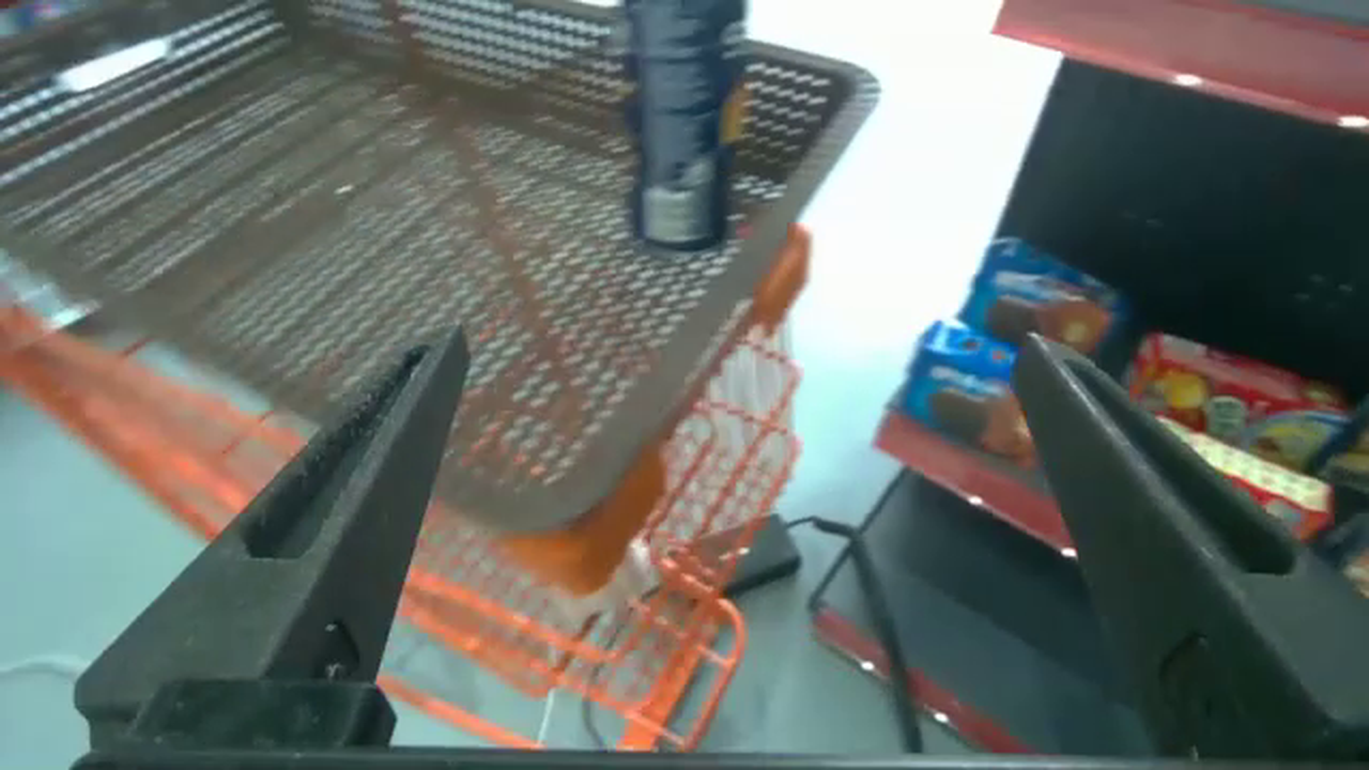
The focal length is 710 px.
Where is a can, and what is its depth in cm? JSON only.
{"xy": [681, 33], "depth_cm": 31.4}
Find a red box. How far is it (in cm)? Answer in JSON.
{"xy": [1224, 394], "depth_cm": 59.1}
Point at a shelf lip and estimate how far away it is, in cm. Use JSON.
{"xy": [952, 467], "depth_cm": 66.9}
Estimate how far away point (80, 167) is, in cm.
48.6
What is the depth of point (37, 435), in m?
1.309
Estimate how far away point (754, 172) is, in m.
0.469
